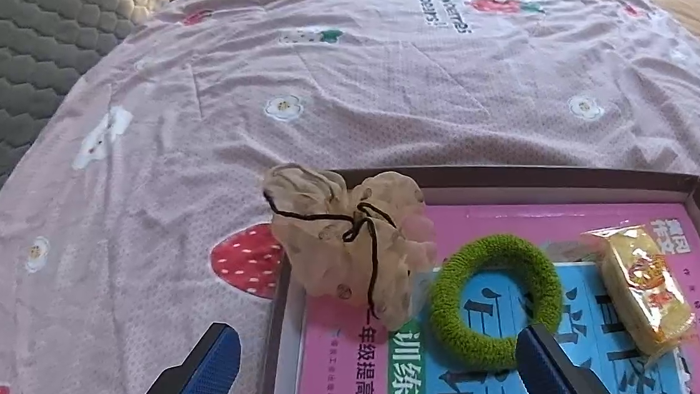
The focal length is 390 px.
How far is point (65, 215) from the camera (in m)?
0.267
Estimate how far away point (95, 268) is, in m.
0.236
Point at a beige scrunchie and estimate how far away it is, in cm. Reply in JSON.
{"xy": [358, 243], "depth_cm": 17.9}
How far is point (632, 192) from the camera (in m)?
0.241
